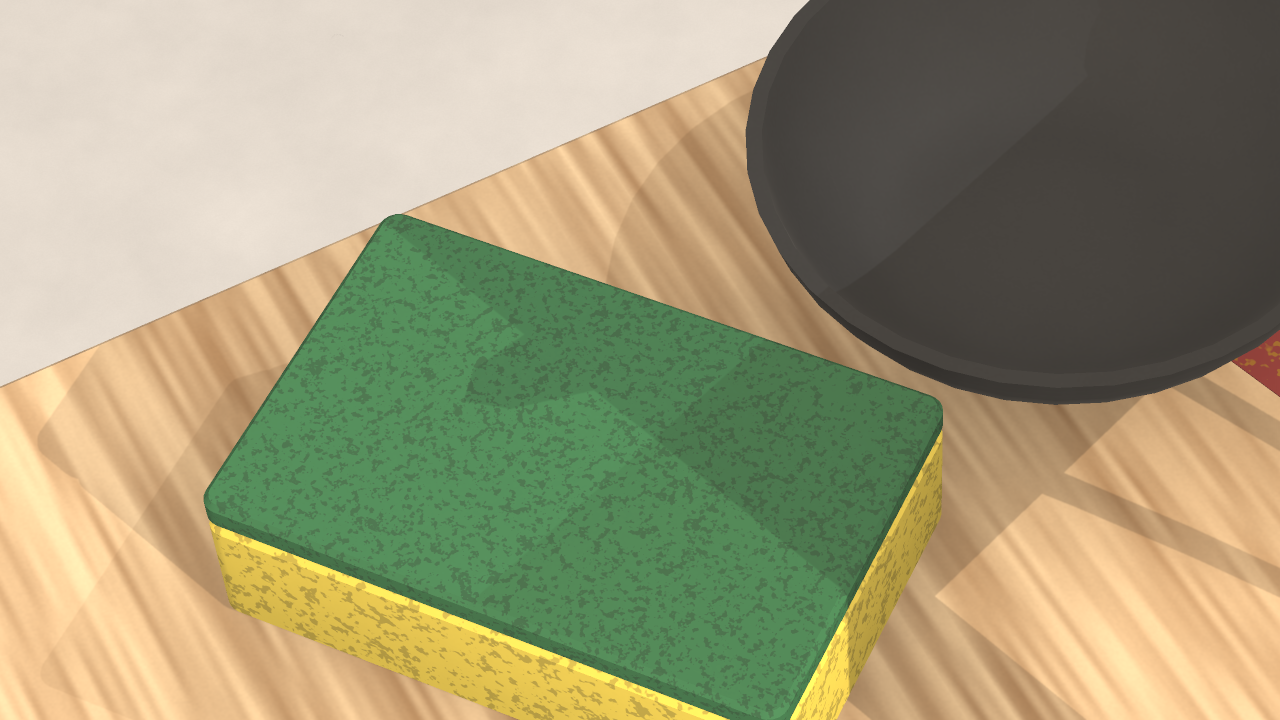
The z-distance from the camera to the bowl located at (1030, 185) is 722 mm.
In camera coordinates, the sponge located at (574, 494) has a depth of 648 mm.
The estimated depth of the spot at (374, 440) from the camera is 657 mm.
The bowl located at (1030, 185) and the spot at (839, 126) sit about 38 mm from each other.
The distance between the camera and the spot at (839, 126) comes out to 721 mm.
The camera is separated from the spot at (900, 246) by 714 mm.
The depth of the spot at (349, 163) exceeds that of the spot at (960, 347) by 1187 mm.
